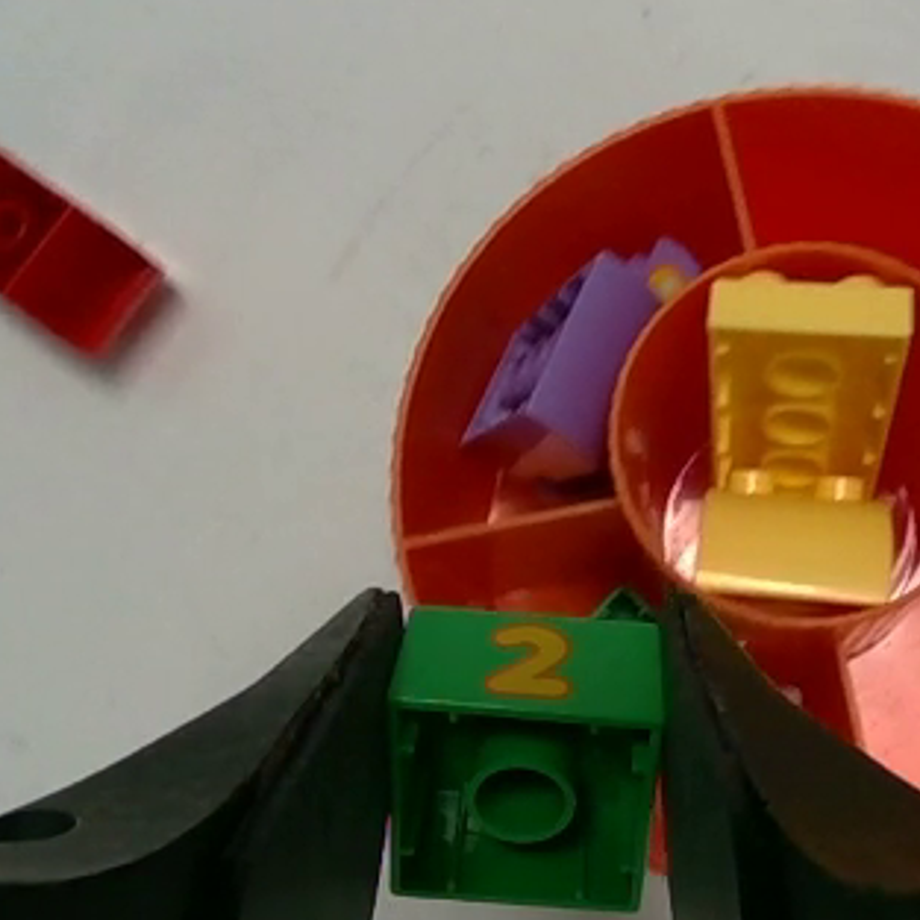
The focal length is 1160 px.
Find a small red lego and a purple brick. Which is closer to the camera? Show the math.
Small red lego: pixel (7, 227), depth ≈ 30.3 cm
Purple brick: pixel (542, 410), depth ≈ 19.2 cm
Compare the depths: 19.2 < 30.3
Closer: purple brick
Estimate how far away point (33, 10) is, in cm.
36.6
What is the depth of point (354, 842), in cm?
11.2
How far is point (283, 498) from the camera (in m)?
0.317
